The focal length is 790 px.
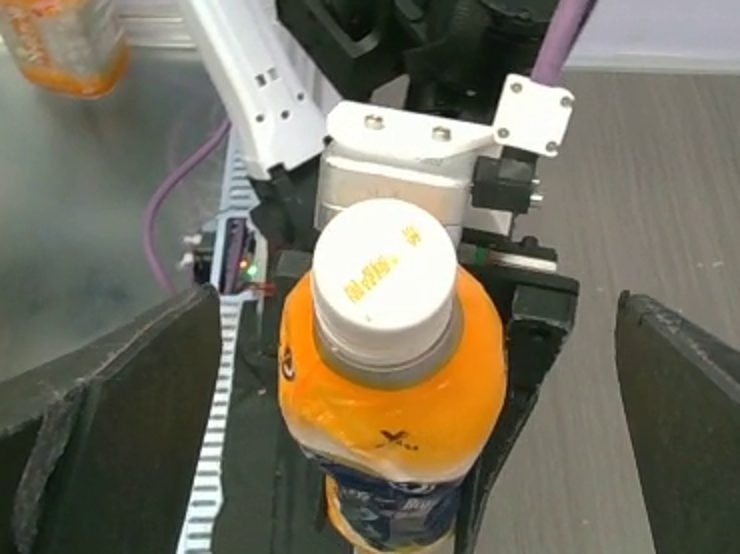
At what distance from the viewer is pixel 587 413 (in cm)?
63.9

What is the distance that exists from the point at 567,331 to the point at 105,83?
0.653 metres

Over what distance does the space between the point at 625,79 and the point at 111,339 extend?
0.803 m

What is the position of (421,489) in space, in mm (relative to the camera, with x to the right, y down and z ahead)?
(15, 60, 227)

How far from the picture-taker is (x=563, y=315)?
0.828ft

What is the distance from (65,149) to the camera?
76.5cm

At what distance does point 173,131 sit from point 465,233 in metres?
0.577

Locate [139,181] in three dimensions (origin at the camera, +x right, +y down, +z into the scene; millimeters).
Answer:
(-216, -91, 748)

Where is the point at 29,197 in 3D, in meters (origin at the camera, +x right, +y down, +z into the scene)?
(-0.312, -0.075, 0.738)

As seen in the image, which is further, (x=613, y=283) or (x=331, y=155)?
(x=613, y=283)

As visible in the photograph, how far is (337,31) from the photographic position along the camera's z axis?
33.6 cm

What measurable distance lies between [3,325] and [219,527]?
25.4 centimetres

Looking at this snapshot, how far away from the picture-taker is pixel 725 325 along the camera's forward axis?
26.63 inches

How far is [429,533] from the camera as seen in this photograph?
29.1cm

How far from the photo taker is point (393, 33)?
12.55 inches

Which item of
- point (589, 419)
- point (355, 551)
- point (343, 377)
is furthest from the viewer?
point (589, 419)

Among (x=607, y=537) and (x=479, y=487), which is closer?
(x=479, y=487)

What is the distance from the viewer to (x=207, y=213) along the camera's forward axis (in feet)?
2.404

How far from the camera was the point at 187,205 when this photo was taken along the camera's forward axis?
0.736m

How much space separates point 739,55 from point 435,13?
74.4 centimetres

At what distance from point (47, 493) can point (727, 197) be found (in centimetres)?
76.9

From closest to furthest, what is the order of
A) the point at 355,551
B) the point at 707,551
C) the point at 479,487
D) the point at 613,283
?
the point at 707,551
the point at 479,487
the point at 355,551
the point at 613,283

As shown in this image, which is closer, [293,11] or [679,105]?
[293,11]
